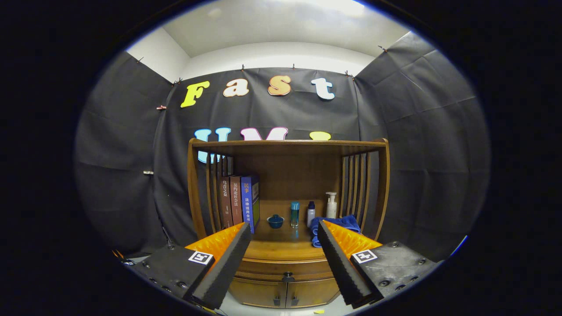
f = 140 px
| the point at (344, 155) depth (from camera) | 23.2 inches |
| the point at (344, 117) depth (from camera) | 38.4 inches |
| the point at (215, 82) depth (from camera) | 39.5 inches |
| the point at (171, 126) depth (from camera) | 37.7 inches |
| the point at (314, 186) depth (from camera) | 26.8 inches |
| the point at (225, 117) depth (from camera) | 38.7 inches |
